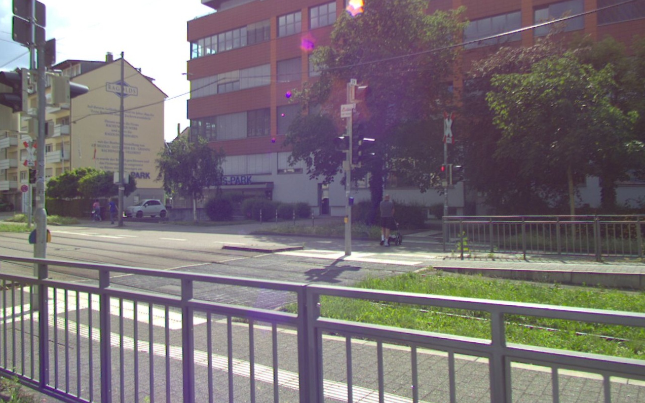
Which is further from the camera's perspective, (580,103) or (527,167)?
(527,167)

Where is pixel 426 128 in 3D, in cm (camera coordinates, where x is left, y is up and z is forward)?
(-553, 384, 2832)

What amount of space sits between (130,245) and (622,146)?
53.0 feet

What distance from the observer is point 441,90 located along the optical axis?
24.8 m

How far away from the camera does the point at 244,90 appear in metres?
49.4

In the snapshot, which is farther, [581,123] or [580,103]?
[580,103]

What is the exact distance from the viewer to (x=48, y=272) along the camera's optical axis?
10.2m

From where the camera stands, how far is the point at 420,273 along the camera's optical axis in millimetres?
10753

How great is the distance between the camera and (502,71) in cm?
2330

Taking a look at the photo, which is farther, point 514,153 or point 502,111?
point 502,111

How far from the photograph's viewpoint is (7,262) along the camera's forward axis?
11488 millimetres

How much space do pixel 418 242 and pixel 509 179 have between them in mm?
6900

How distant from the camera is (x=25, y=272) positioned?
393 inches

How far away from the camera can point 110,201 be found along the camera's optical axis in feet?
106

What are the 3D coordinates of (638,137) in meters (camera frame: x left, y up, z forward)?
(-12.14, 2.45, 21.56)

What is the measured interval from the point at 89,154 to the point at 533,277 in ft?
175

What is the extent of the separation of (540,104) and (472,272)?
10.8 metres

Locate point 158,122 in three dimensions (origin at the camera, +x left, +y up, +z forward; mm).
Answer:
(20697, 9722, 61279)

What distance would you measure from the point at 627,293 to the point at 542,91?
11639 mm

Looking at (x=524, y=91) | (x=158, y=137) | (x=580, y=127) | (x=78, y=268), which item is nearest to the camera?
(x=78, y=268)

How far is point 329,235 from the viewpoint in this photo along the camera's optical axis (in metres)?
22.3

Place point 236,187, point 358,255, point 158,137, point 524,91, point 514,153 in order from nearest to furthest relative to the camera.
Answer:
point 358,255
point 524,91
point 514,153
point 236,187
point 158,137

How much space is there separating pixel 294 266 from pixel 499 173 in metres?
15.0
